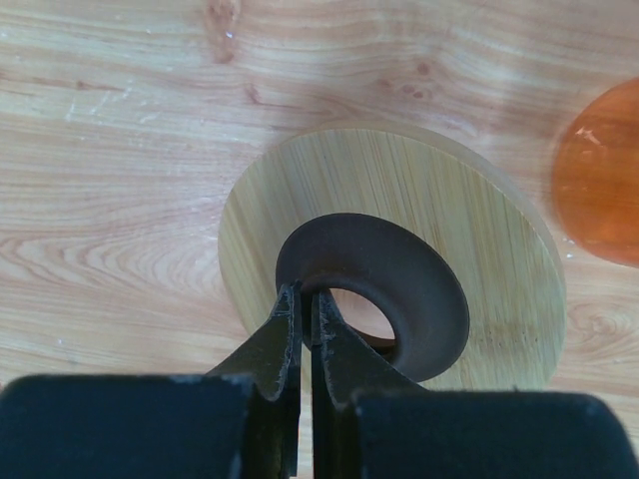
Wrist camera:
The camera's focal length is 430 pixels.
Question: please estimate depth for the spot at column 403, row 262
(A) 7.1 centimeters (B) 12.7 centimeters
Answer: B

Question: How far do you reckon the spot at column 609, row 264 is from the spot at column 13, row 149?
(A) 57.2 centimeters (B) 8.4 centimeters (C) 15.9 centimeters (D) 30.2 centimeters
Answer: D

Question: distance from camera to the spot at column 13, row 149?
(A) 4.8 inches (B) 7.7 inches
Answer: B

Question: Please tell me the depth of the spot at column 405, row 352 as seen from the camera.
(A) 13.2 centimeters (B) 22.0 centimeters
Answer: A

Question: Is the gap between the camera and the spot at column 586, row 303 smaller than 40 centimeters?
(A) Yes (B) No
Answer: A

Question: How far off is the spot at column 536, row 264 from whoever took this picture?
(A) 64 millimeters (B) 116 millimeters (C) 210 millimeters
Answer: B

